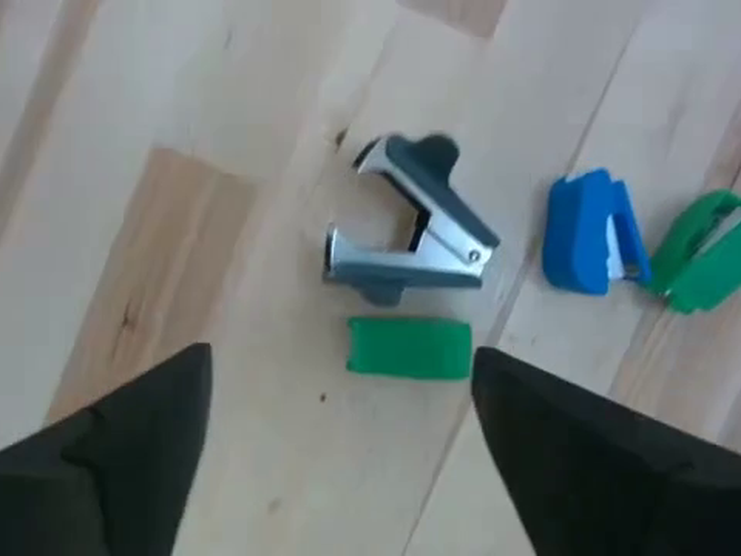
[request] Which direction, left or right, aligns the end effector with the staple remover at (448,232)?
[reply] Right
[request] how far do the fingers have to go forward to get to the staple remover at (448,232)
[reply] Around 55 mm
[request] What translation of the gripper, in its own frame, lands the fingertips on the small green stapler at (713,246)?
[reply] 117 mm to the right, then 12 mm up, then 51 mm forward
[request] Gripper aimed at the small green block at (409,346), within 10 mm? (yes/no)
[reply] No
[request] Horizontal alignment with the small blue stapler at (593,232) requires moving which way, left or right?
[reply] Right
